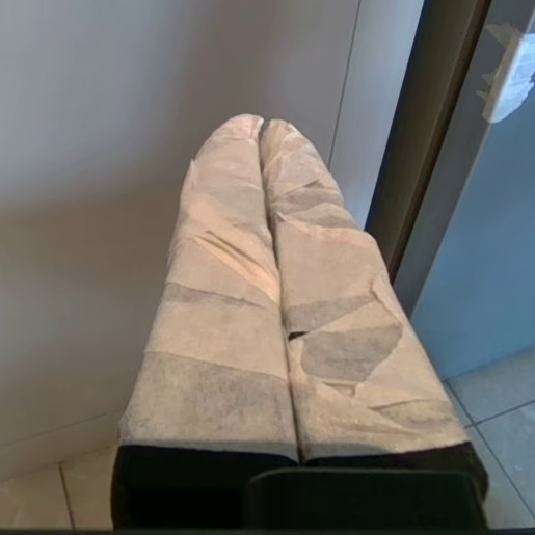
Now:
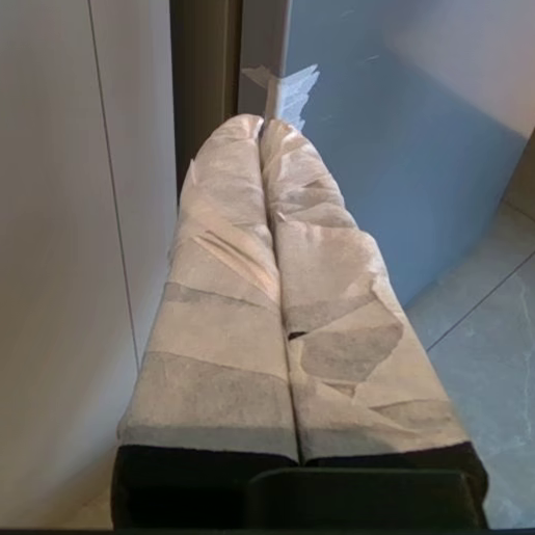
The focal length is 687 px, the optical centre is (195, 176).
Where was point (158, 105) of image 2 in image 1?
[399, 44]
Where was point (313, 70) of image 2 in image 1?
out of view
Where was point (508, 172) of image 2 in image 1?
out of view
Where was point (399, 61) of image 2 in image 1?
out of view
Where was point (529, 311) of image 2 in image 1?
out of view
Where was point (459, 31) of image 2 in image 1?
out of view
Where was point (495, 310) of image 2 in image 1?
out of view
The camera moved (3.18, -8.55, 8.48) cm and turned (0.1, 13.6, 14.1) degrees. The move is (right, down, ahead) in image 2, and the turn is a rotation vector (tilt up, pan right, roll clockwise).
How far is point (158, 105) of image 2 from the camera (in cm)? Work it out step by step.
In image 1: (399, 44)
Lens distortion: small
Corrected for the turn = (399, 44) rotated by (-0.1, -13.6, -14.1) degrees = (196, 25)
Parallax in y = 25 - 105 = -80 px
Pixels from centre = 25 - 176 = -151 px
Depth = (focal length * move down - pixels from centre * move ahead) / parallax = (687 * (-8.55) - (-151) * 8.48) / (-80) = (-5873.85 - (-1280.48)) / (-80) = -4593.37 / (-80) = 57.4 cm
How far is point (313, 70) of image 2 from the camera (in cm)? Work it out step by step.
In image 1: out of view, so can't triangulate
Depth ~ 53.2 cm
